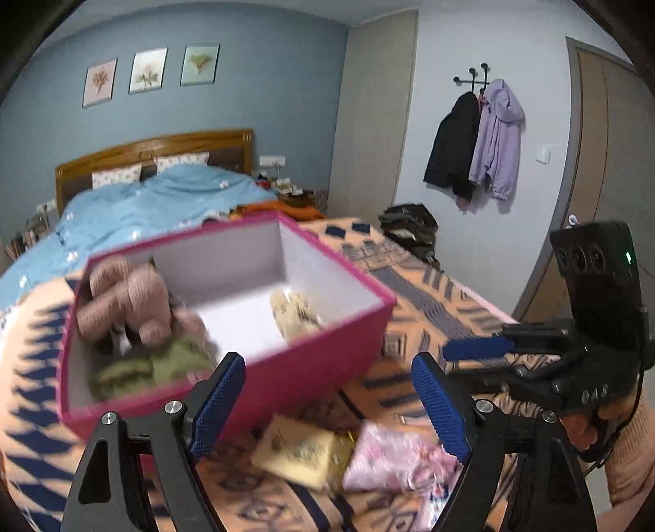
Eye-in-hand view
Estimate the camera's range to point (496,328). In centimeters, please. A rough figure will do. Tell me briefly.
The z-distance from the camera to point (496,328) is 37cm.
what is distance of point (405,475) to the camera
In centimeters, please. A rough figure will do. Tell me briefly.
Measured from the camera, point (405,475) is 15cm away.
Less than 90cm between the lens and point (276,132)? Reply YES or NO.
NO
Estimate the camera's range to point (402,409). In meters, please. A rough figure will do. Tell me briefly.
From where the picture was taken, point (402,409) is about 0.24m away.
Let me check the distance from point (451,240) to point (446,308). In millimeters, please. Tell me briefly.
distance from point (451,240) to point (446,308) is roughly 1281mm
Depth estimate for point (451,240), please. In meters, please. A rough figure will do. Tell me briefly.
Point (451,240) has a depth from the camera of 1.48m.
